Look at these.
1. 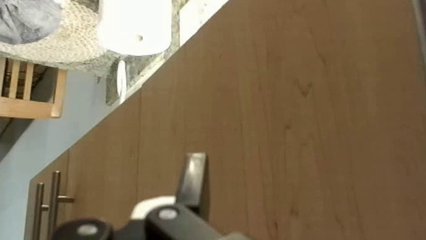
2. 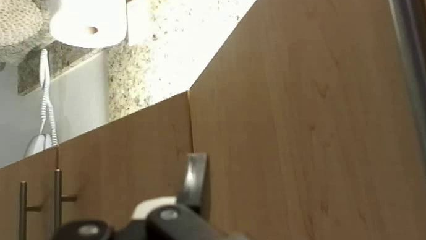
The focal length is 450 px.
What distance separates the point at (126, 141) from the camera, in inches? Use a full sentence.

The point at (126, 141) is at a depth of 23.3 in.

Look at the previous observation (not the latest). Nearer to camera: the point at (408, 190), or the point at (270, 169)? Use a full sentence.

Looking at the point at (408, 190) and the point at (270, 169), what sits nearer the lens is the point at (408, 190).

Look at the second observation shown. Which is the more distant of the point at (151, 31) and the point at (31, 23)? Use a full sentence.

Of the point at (151, 31) and the point at (31, 23), the one sitting further away is the point at (31, 23).

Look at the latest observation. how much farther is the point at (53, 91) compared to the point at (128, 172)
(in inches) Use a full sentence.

The distance from the camera to the point at (53, 91) minus the distance to the point at (128, 172) comes out to 31.3 in.

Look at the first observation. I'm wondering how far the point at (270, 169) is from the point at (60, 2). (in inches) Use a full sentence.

As the crow flies, the point at (60, 2) to the point at (270, 169) is 40.4 in.

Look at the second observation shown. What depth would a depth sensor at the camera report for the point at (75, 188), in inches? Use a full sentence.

Relative to the camera, the point at (75, 188) sits at a depth of 25.6 in.

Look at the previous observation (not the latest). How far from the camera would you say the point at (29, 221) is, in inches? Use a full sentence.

The z-distance from the camera to the point at (29, 221) is 34.2 in.

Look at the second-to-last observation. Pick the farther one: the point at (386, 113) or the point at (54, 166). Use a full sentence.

Checking the point at (386, 113) against the point at (54, 166), the farther from the camera turns out to be the point at (54, 166).

